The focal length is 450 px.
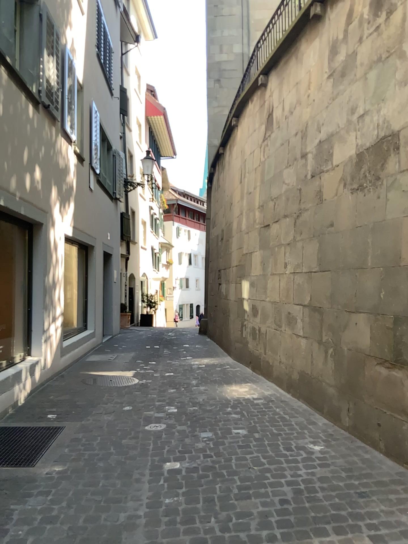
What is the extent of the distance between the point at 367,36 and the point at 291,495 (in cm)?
352

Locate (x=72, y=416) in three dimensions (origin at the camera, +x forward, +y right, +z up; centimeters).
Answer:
(436, -128, -141)

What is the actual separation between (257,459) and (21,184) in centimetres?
364

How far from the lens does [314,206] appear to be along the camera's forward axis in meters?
4.67

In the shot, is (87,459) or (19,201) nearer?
(87,459)

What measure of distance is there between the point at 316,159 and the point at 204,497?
3368 mm

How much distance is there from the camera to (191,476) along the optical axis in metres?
3.01

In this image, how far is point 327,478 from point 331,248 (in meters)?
2.06

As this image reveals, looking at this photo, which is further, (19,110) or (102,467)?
(19,110)

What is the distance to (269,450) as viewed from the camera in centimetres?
339

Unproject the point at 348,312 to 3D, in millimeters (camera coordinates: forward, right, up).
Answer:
(3863, 1226, -358)

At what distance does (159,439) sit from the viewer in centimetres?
369

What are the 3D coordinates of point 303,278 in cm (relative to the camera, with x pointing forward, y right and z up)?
(486, 106, -9)

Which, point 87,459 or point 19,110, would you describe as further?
point 19,110

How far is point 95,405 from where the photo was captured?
4707mm

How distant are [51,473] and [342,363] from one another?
2.47 metres

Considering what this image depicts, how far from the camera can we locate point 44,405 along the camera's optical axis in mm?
4699

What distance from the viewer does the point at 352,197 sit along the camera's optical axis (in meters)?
3.87

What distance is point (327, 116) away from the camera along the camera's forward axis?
4438 mm

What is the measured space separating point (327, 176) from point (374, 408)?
7.13 feet

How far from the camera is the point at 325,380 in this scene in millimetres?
4254
